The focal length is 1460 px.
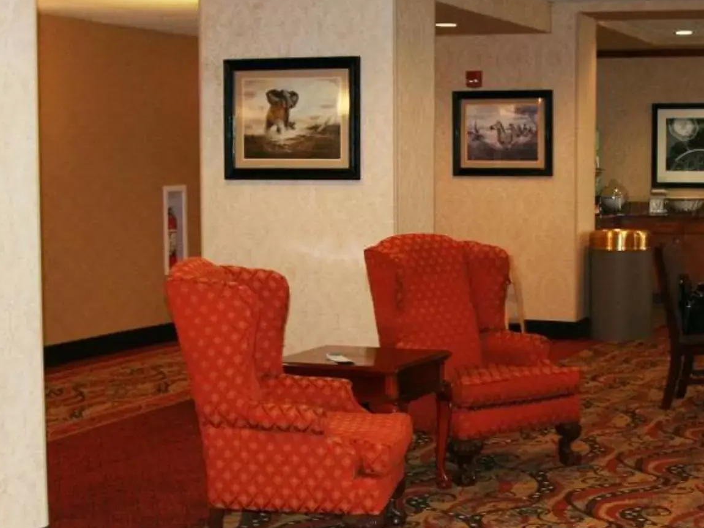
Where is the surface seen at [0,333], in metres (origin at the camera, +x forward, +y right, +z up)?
(5.51, -1.29, -0.26)

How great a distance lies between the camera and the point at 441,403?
6.99m

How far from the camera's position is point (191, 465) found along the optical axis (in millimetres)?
7740

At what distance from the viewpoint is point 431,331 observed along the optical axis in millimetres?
7622

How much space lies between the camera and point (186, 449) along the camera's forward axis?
818cm

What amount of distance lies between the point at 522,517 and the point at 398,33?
11.4 feet

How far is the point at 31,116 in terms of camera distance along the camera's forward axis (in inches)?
223

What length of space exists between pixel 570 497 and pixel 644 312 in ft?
20.9

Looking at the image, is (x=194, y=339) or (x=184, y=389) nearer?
(x=194, y=339)

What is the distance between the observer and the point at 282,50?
29.7 ft

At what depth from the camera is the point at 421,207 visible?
9.15 meters

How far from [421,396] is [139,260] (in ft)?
22.4

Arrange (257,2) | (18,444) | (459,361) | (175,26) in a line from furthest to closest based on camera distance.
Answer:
(175,26) → (257,2) → (459,361) → (18,444)

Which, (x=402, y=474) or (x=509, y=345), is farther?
(x=509, y=345)

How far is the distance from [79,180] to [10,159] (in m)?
6.97

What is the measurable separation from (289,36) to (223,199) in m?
1.11

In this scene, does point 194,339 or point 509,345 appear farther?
point 509,345

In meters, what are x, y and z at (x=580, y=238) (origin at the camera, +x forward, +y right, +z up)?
(12.96, 2.06, 0.23)

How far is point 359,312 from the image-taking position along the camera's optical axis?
29.3ft

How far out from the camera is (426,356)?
6.71 metres

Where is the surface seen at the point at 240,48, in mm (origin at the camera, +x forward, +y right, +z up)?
(9163, -684, 1332)

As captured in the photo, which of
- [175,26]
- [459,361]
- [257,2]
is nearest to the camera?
[459,361]

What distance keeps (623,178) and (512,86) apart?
4.43 meters
